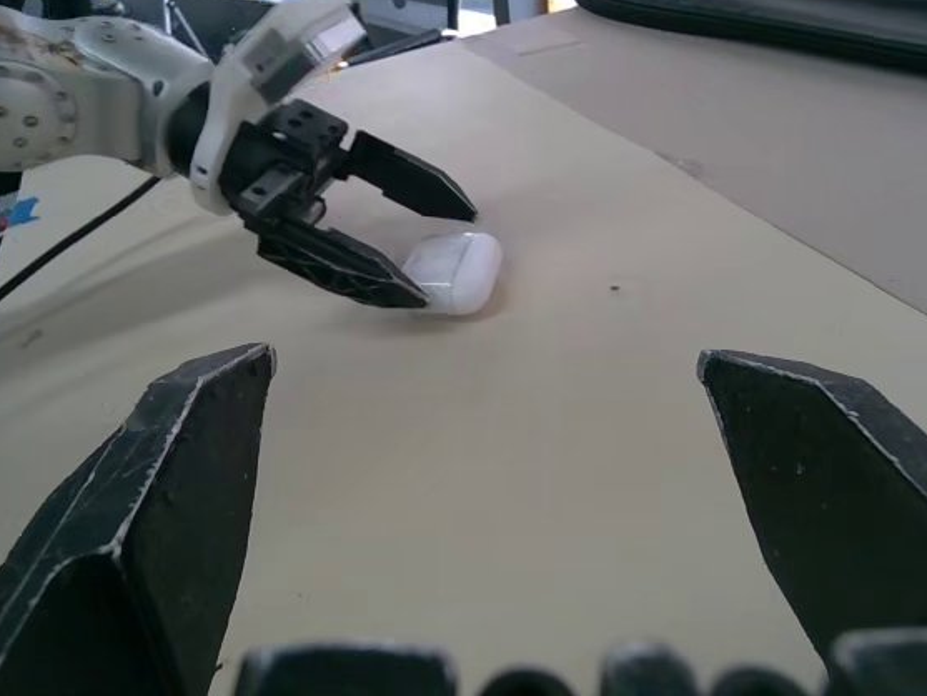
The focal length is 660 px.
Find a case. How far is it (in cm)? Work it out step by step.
Pixel: (458, 268)
Edges: (416, 282), (501, 265)
Span in the image = √((501 − 416)² + (282 − 265)²) = 87 px
Physical span ≈ 4.0 cm
Distance = focal length × physical span / span in the image = 660 × 4.0 / 87 = 30.3 cm
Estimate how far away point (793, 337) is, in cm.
24.9
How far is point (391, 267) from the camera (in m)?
0.273
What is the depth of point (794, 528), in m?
0.079
